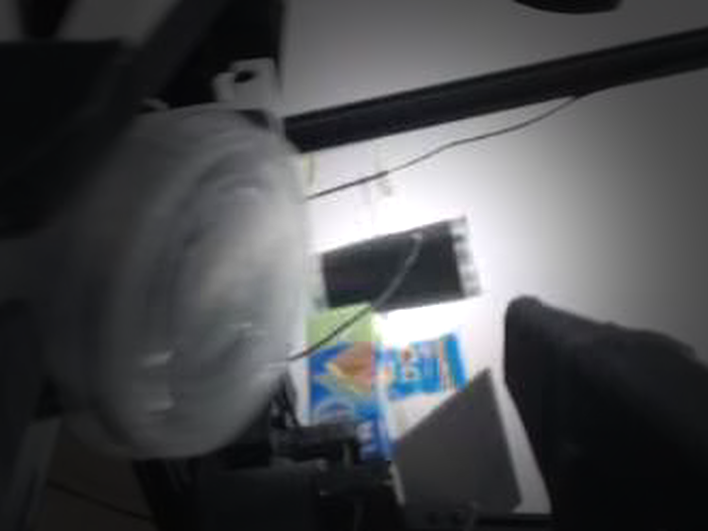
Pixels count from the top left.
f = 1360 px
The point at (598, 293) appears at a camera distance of two hundred seven centimetres.
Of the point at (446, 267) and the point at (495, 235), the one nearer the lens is the point at (446, 267).
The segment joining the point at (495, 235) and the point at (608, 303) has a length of twenty-one centimetres.
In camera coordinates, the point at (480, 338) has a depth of two hundred ten centimetres.
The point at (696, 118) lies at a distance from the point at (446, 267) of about sixty-one centimetres.
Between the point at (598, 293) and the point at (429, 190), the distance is thirty-one centimetres.
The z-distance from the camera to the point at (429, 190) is one hundred ninety-nine centimetres.
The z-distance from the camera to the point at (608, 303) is two hundred eight centimetres.
